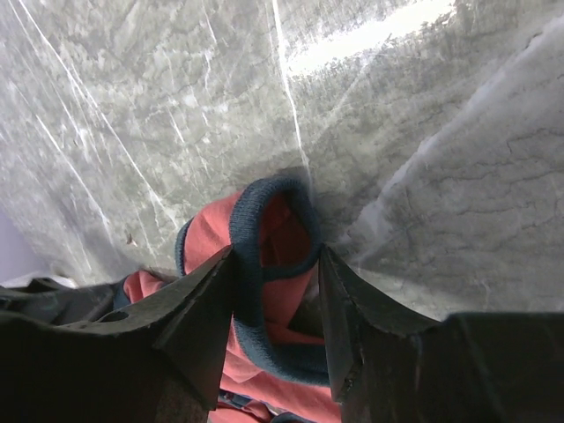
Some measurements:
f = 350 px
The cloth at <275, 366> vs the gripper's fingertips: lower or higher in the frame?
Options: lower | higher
lower
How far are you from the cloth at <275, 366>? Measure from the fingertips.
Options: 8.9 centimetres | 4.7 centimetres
4.7 centimetres
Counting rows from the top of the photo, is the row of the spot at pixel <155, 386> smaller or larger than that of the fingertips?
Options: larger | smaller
larger
